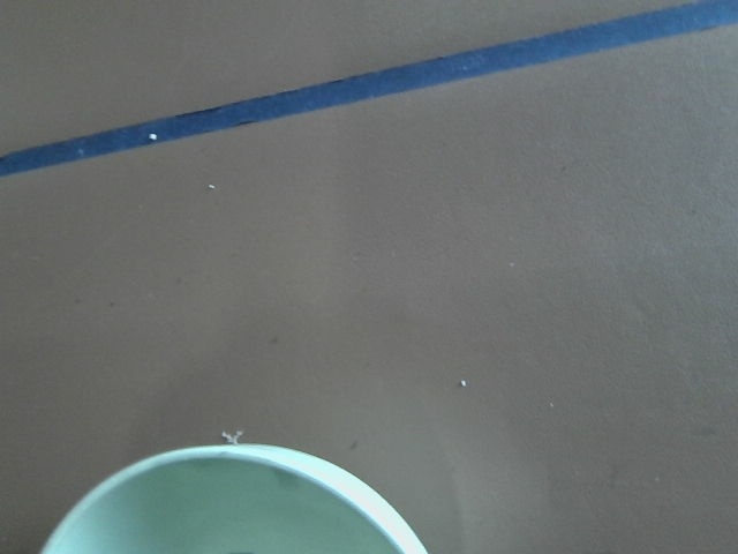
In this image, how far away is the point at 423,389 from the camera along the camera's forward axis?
0.195m

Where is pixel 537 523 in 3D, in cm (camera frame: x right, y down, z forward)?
(5.8, 8.6, 18.5)

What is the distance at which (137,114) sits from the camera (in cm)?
22.7

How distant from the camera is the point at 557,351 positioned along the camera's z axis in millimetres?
186

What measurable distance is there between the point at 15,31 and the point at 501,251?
239 mm

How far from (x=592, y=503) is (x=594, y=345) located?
5.4 cm

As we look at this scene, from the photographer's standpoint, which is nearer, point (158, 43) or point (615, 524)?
point (615, 524)

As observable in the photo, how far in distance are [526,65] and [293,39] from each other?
9.2cm

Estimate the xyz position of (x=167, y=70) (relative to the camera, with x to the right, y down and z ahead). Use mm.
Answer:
(-86, -86, 225)

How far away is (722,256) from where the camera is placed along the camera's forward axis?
17.7 centimetres

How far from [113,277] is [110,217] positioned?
2.6 cm

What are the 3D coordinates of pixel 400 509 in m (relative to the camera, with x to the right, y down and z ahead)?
(0.011, 0.085, 0.194)

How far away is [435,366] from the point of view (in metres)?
0.195

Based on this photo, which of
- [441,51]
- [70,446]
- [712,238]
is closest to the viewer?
[712,238]

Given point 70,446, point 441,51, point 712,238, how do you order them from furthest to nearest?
1. point 70,446
2. point 441,51
3. point 712,238

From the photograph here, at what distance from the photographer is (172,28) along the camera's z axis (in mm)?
226

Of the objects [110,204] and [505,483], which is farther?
[110,204]

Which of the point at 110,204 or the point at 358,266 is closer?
the point at 358,266

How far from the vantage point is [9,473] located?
9.06 inches

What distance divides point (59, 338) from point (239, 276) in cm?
8.7

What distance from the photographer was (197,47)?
8.77 inches

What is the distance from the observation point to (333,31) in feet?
0.691

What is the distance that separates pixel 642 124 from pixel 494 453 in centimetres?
12.6
